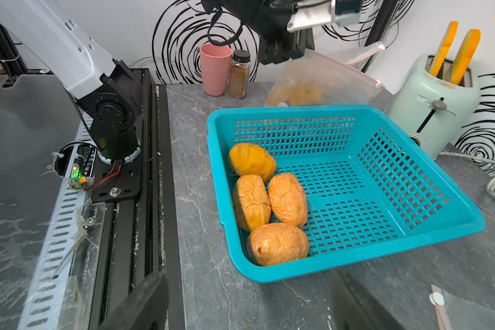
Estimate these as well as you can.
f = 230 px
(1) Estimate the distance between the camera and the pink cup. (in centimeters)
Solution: 59.5
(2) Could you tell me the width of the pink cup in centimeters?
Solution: 6.9
